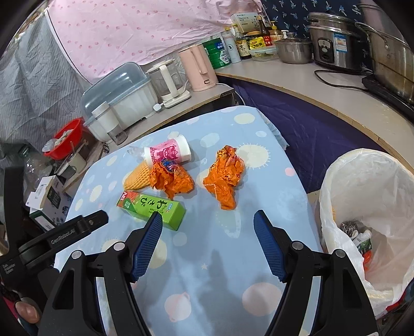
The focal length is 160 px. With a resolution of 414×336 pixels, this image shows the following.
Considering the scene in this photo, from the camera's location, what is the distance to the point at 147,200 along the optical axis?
0.26m

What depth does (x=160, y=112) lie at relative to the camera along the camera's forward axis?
71.4cm

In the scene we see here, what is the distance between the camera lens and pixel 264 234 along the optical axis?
92mm

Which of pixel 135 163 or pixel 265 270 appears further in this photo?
pixel 135 163

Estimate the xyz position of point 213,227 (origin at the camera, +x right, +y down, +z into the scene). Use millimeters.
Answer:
(8, 79, 224)

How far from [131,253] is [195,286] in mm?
149

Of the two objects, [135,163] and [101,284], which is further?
[135,163]

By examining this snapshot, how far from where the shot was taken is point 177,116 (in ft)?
2.07

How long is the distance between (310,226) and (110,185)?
46.4cm

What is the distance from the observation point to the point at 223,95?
63.7 cm

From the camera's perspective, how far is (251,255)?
0.594 feet

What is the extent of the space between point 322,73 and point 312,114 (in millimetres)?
208

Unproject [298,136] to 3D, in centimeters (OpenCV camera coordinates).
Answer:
(35.0, -14.3, 54.1)

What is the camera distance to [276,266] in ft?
0.23

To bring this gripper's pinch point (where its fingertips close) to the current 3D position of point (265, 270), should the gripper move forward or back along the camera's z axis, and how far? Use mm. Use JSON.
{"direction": "forward", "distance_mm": 34}

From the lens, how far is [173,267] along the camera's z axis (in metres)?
0.20

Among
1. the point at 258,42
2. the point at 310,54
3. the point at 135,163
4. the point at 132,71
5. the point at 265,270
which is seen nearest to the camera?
the point at 265,270

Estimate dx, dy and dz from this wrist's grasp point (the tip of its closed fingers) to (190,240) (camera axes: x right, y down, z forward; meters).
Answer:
(-0.027, 0.061, 0.092)

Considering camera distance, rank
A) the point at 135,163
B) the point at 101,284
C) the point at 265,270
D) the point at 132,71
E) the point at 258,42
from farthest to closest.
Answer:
1. the point at 258,42
2. the point at 132,71
3. the point at 135,163
4. the point at 101,284
5. the point at 265,270

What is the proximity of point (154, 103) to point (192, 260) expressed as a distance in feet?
2.35

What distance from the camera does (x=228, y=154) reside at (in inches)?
9.91

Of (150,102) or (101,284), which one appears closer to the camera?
(101,284)

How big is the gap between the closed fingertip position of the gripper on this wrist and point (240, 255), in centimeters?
9.8

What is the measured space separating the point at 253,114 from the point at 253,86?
13.52 inches

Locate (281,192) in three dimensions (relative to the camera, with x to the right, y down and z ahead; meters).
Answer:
(0.112, 0.030, 0.226)

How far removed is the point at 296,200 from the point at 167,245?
208 millimetres

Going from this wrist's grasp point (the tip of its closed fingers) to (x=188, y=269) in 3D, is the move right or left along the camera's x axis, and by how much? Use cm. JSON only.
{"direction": "left", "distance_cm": 2.7}
